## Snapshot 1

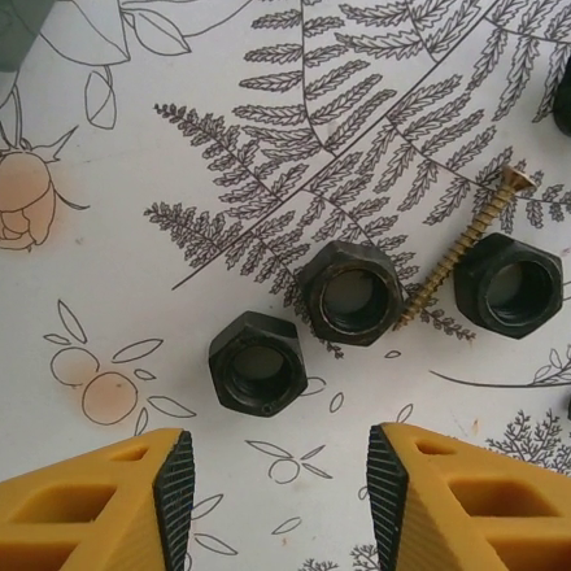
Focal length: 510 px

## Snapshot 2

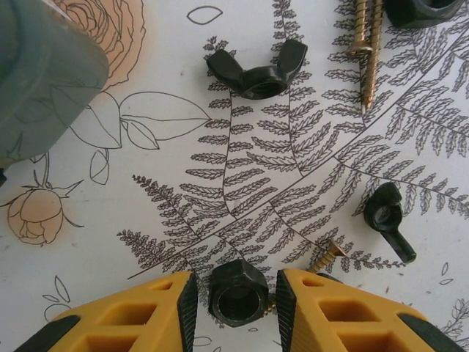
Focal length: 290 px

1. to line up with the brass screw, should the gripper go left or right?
right
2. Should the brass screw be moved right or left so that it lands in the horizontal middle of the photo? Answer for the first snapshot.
left
